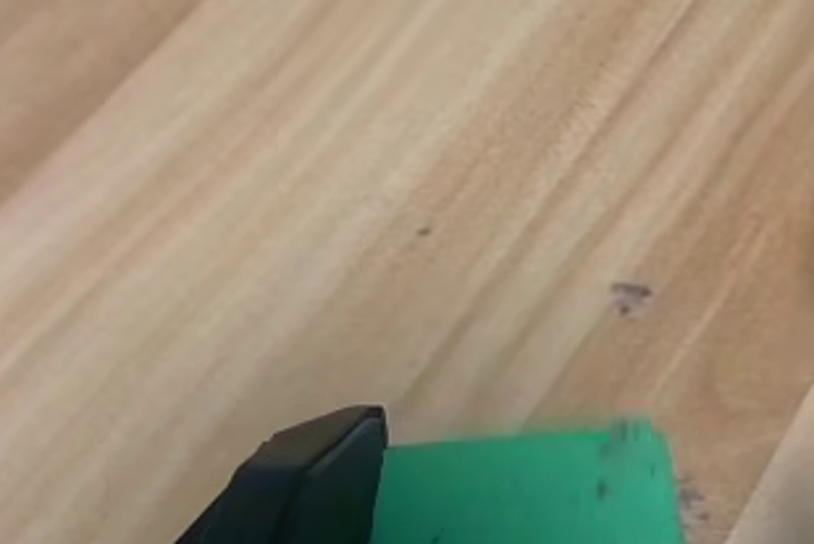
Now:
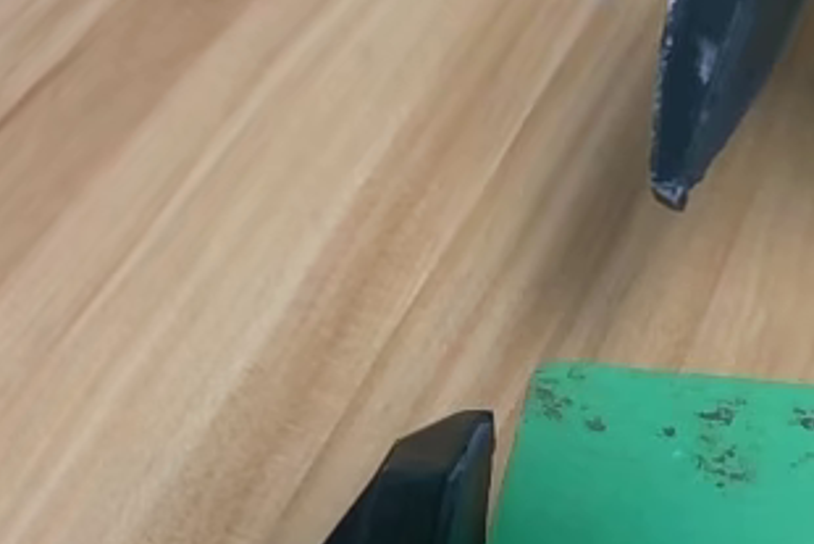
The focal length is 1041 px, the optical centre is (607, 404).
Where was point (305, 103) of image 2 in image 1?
out of view
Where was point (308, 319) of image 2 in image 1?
out of view
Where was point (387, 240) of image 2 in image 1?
out of view
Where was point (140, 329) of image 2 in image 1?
out of view
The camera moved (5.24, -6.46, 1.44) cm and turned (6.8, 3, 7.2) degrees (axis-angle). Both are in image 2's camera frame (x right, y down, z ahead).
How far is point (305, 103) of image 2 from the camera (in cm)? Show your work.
In image 1: out of view, so can't triangulate
Depth by eye: about 25.2 cm
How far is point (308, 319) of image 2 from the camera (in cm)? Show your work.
In image 1: out of view, so can't triangulate
Depth by eye: about 22.1 cm
